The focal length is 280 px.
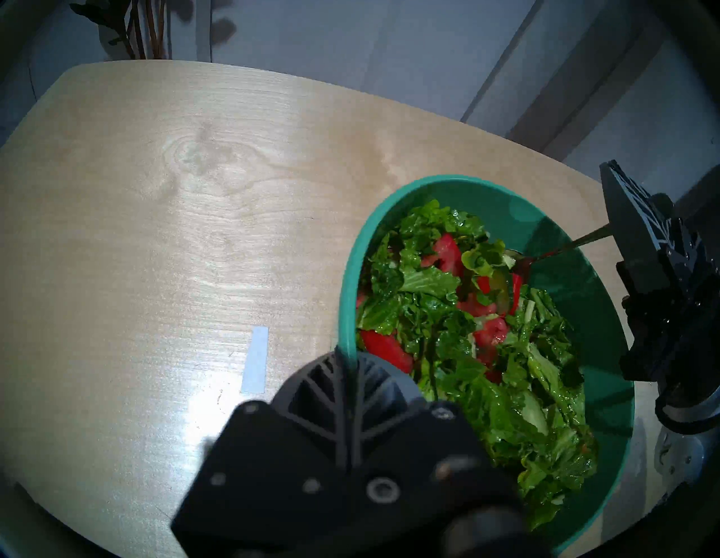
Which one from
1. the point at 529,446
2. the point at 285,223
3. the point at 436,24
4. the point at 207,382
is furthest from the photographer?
the point at 436,24

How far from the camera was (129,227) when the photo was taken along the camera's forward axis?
191 mm

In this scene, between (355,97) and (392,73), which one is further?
(392,73)

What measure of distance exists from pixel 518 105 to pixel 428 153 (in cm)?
159.5

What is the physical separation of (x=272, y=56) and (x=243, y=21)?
21.2cm

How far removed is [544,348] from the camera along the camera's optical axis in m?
0.189

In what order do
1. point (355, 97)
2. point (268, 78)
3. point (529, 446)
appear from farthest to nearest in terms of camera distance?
point (355, 97) → point (268, 78) → point (529, 446)

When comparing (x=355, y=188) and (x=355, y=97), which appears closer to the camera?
(x=355, y=188)

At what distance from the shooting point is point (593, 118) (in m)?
1.267

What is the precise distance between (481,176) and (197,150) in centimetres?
33.3

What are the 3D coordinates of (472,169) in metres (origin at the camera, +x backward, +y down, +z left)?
(-0.348, -0.142, -0.156)

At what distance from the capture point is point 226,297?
7.50 inches

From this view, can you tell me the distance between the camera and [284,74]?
330mm

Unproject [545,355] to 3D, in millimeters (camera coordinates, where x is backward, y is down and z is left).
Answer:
(-188, 59, -143)

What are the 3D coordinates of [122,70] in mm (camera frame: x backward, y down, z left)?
(-263, -265, 298)

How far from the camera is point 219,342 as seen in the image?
0.579 ft

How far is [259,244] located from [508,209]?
0.664 feet

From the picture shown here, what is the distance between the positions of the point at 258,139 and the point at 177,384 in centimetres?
23.4

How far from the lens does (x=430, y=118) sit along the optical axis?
1.233 ft

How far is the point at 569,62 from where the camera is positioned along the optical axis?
44.05 inches

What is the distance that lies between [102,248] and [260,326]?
136 mm

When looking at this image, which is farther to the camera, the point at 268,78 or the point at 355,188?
the point at 268,78

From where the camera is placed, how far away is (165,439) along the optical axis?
0.467 ft
